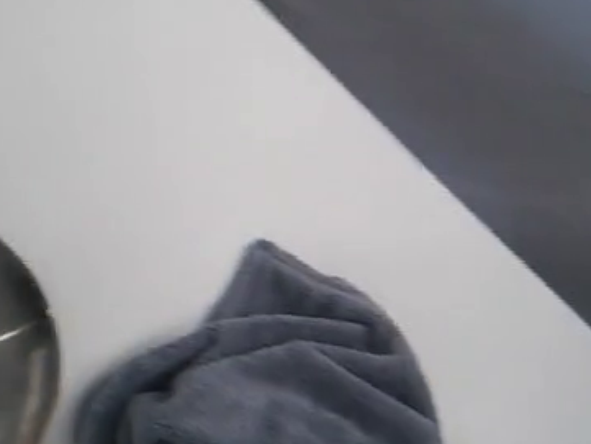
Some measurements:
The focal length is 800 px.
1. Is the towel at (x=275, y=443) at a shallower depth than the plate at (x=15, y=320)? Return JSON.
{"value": true}
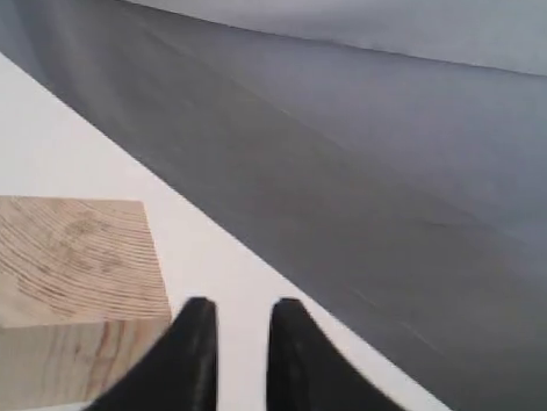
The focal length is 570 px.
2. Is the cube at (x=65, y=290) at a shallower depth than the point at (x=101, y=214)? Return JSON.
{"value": true}
